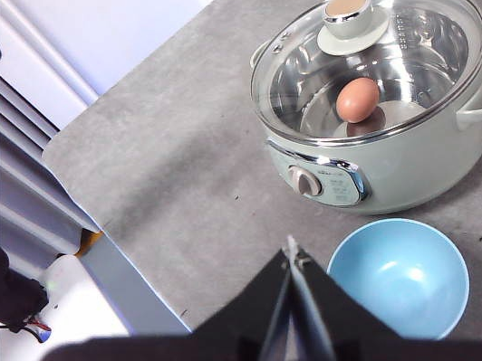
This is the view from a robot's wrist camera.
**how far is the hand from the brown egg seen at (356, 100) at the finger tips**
348 millimetres.

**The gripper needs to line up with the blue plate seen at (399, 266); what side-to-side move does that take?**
Right: 103 millimetres.

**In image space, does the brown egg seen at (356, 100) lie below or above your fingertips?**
Above.

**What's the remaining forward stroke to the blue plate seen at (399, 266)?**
222 millimetres.

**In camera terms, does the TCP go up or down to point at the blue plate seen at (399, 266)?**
Down.

